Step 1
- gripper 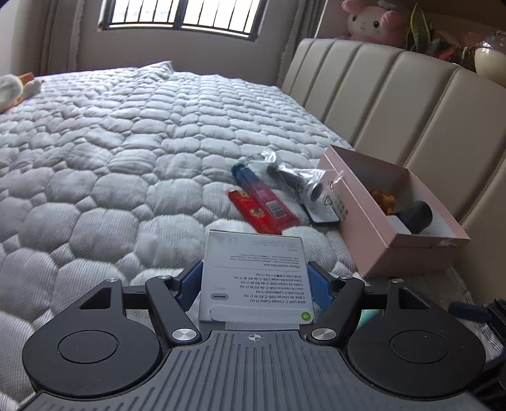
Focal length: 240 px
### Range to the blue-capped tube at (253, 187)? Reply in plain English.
30.3 cm.

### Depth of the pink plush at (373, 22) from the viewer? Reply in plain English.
Roughly 75.2 cm.

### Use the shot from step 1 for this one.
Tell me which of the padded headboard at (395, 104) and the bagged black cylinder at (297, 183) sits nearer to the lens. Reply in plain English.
Looks like the bagged black cylinder.

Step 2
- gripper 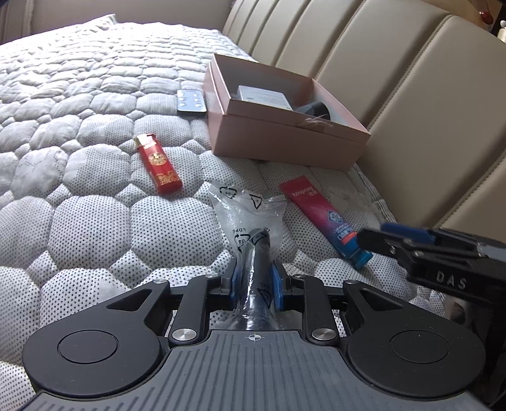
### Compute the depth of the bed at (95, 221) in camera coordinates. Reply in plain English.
The bed at (95, 221) sits about 15.0 cm away.

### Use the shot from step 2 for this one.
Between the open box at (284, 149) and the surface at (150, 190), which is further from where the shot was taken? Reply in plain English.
Looks like the open box at (284, 149).

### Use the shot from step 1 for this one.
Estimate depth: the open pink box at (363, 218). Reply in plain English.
Maybe 24.6 cm.

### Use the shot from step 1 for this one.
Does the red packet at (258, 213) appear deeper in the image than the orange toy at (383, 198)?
No.

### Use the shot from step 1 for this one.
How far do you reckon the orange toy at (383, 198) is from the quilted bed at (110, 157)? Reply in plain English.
Approximately 42.8 cm.

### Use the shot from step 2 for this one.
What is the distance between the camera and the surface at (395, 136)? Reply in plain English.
Somewhere near 29.5 cm.

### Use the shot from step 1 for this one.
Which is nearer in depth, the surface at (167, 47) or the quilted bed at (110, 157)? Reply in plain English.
The quilted bed at (110, 157) is in front.

